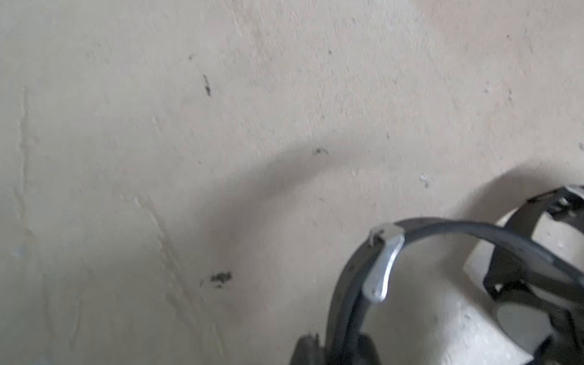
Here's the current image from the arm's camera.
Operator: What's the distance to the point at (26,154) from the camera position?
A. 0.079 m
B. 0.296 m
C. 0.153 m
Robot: C
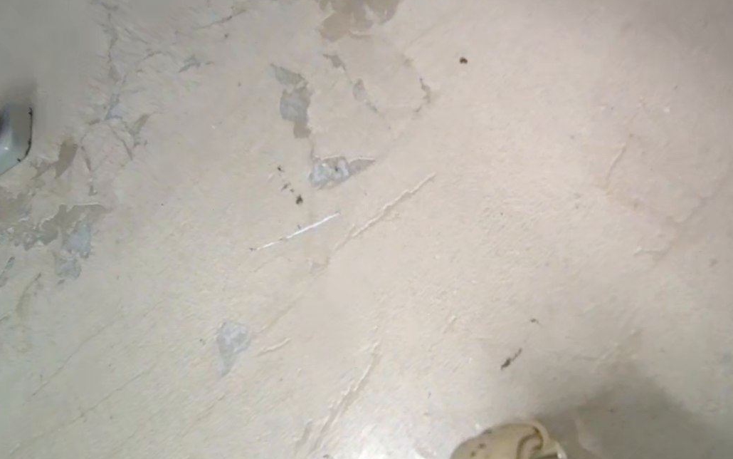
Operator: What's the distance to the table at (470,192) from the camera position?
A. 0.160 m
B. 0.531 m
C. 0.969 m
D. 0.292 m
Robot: A
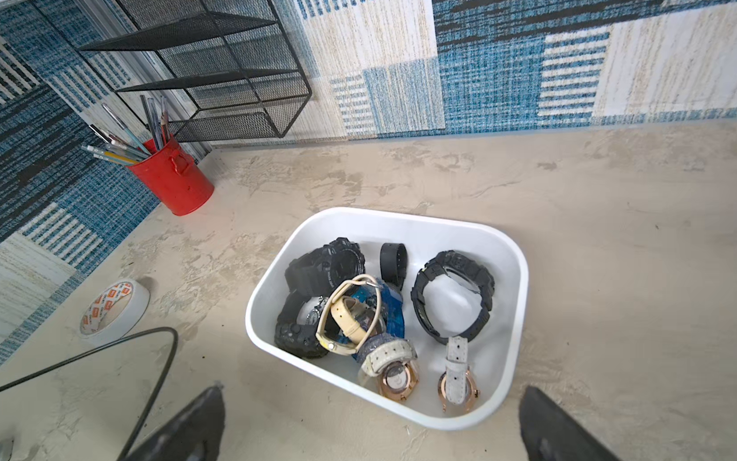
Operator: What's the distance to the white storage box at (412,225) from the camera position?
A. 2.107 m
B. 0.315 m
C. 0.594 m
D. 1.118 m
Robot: B
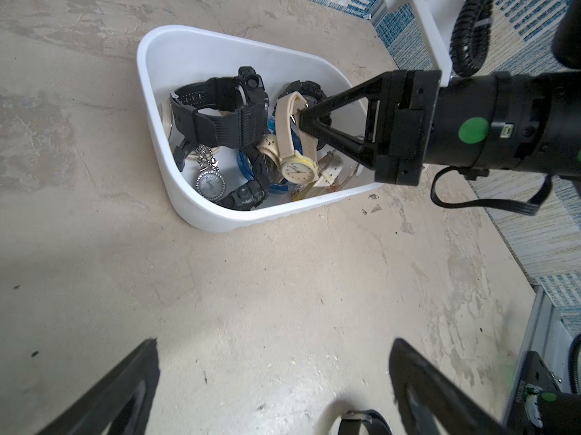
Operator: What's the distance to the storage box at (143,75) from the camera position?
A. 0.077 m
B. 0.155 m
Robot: B
